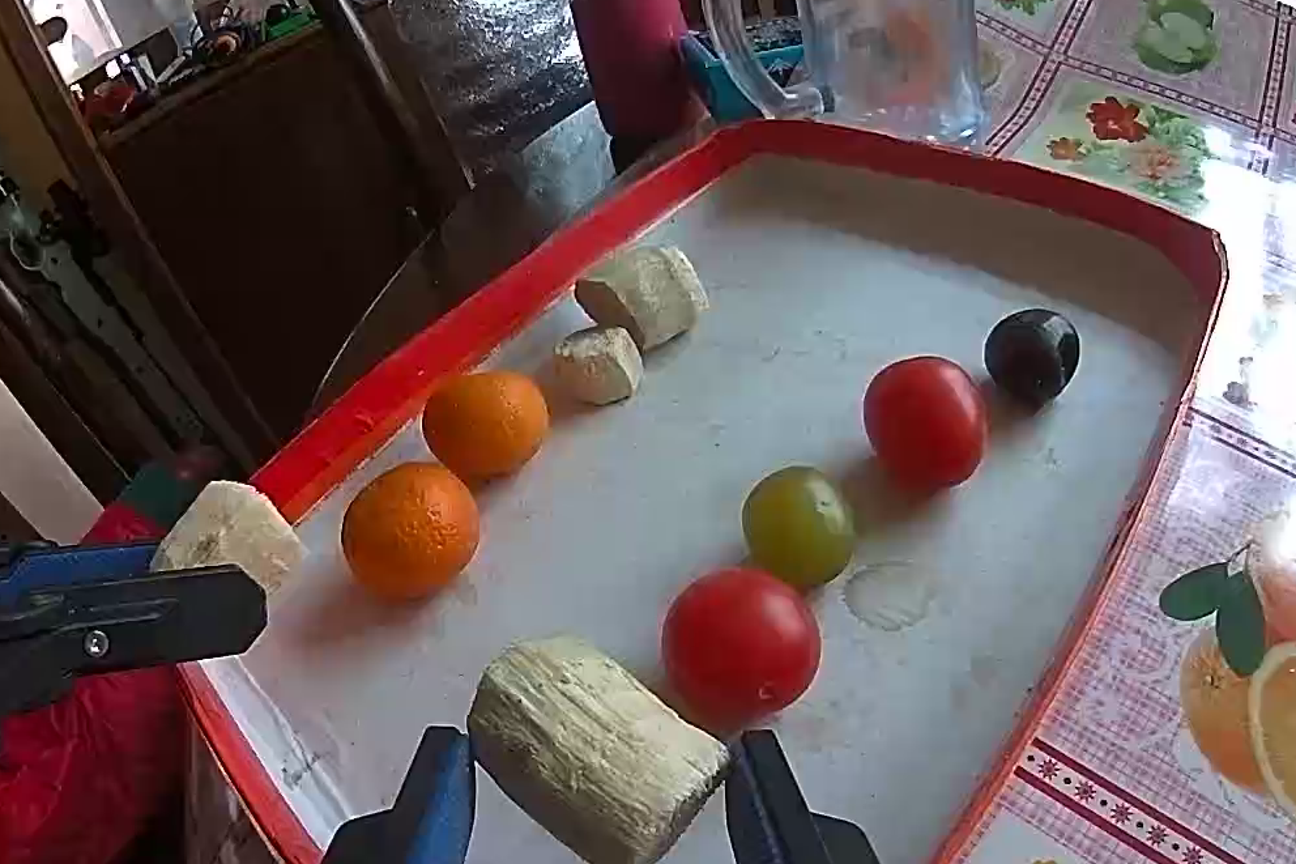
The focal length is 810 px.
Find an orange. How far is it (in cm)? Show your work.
Pixel: (410, 531)
Opposite edges: (350, 569), (470, 494)
Apparent size = √((470 − 350)² + (569 − 494)²) = 142 px
True size ≈ 3.6 cm
Distance = focal length × true size ÷ apparent size = 810 × 3.6 ÷ 142 = 20.5 cm
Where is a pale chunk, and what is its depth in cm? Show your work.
Pixel: (576, 743)
Opposite edges: (485, 672), (685, 826)
Apparent size = √((685 − 485)² + (826 − 672)²) = 252 px
True size ≈ 3.7 cm
Distance = focal length × true size ÷ apparent size = 810 × 3.7 ÷ 252 = 11.9 cm
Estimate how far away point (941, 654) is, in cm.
16.4
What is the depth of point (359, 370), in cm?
37.2
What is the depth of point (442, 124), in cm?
65.7
